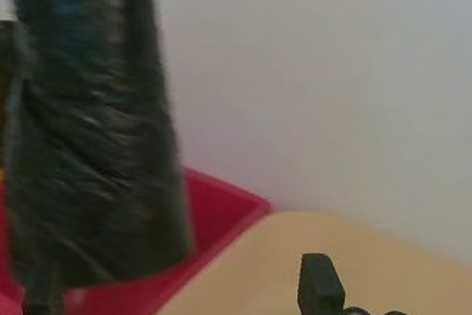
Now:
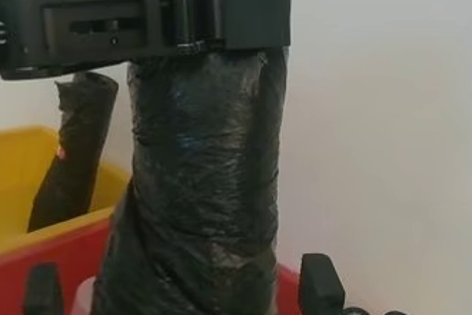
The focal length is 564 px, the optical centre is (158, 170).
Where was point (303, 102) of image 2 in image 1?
[219, 17]
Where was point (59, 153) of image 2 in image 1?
out of view
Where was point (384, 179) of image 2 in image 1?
[304, 79]
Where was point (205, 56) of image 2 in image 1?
out of view
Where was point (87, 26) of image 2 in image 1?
out of view
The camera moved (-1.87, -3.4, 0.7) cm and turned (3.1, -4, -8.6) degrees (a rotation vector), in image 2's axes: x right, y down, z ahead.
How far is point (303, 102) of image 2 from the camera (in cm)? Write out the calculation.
Match in image 1: (219, 17)
Lens distortion: small
Without the rotation = (219, 17) rotated by (-3.1, 4, 8.6) degrees = (278, 61)
Disparity in y = 61 - 102 = -41 px
Pixels from centre = 61 - 170 = -109 px
Depth = (focal length · move down - pixels from centre · move ahead) / disparity = (564 · (-3.4) - (-109) · 0.7) / (-41) = (-1917.6 - (-76.3)) / (-41) = -1841.3 / (-41) = 44.9 cm
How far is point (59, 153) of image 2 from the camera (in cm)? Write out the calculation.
Match in image 1: out of view, so can't triangulate
Depth by eye ≈ 51.1 cm
